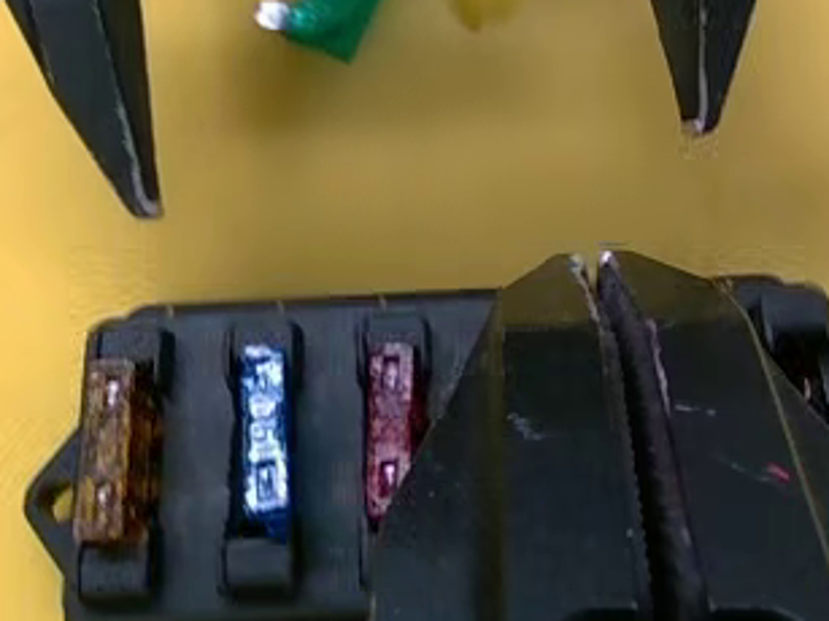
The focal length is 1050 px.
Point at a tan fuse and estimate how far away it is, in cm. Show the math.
Pixel: (120, 411)
Edges: (112, 542), (122, 359)
Size in the image = sqrt((122 - 112)^2 + (542 - 359)^2) = 183 px
Actual size: about 1.9 cm
Depth = focal length * actual size / size in the image = 1050 * 1.9 / 183 = 10.9 cm
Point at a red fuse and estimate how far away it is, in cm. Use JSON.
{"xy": [390, 398], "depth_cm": 11.3}
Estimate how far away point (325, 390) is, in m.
0.118
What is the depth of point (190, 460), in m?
0.115
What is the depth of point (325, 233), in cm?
15.6
